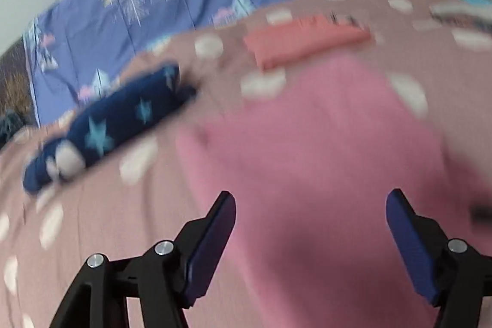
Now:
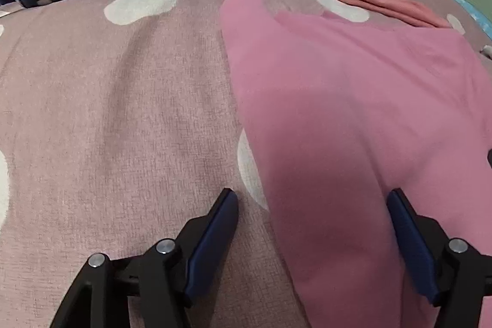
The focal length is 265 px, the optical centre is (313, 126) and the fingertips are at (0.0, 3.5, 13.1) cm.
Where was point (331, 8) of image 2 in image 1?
[254, 91]
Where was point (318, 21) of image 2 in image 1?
[241, 118]
